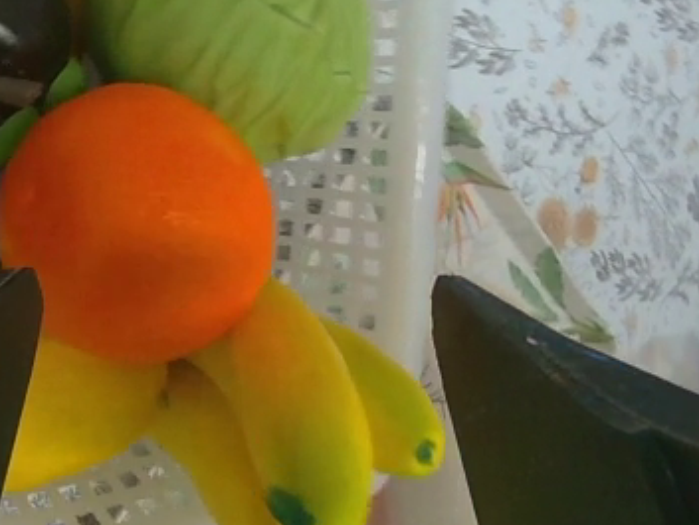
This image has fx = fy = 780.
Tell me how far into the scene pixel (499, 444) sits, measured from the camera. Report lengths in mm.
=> About 119 millimetres.
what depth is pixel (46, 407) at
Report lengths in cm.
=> Depth: 21.6 centimetres.
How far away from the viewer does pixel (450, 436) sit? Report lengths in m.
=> The camera is 0.466 metres from pixel (450, 436).
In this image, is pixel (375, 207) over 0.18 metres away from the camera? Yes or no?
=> yes
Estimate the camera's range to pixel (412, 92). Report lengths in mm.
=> Approximately 284 millimetres.
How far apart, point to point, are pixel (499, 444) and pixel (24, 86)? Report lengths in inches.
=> ~5.9 inches
